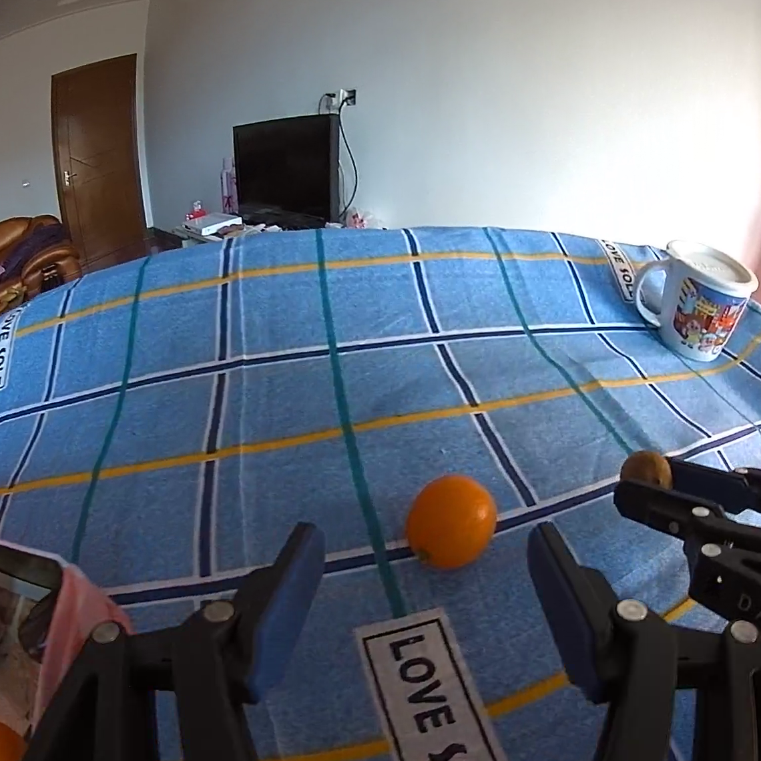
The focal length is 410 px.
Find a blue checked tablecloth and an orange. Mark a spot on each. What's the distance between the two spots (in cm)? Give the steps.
Blue checked tablecloth: at (277, 382), depth ≈ 24.9 cm
Orange: at (450, 529), depth ≈ 15.4 cm
Gap across the image ≈ 12.5 cm
Depth gap = 24.9 - 15.4 = 9.5 cm
Total distance = √(gap across the image² + depth gap²) = √(12.5² + 9.5²) = 15.7 cm
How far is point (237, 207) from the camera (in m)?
1.703
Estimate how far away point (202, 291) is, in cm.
26.9
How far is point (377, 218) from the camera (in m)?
1.451
